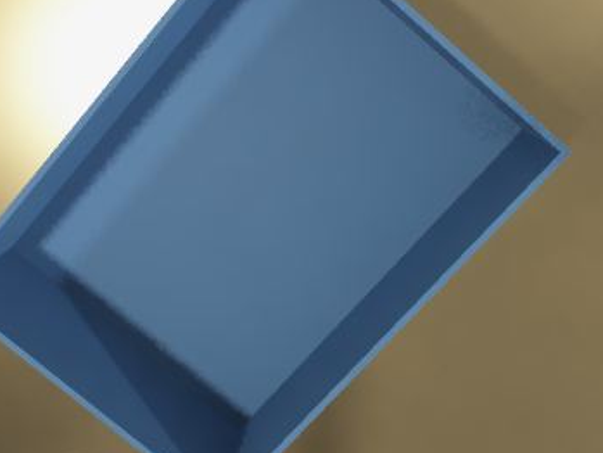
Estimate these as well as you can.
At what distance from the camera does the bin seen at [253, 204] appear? 41.7 centimetres
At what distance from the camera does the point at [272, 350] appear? 44.1 centimetres
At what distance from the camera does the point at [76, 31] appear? 39.8 centimetres
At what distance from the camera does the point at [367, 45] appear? 38.9 centimetres
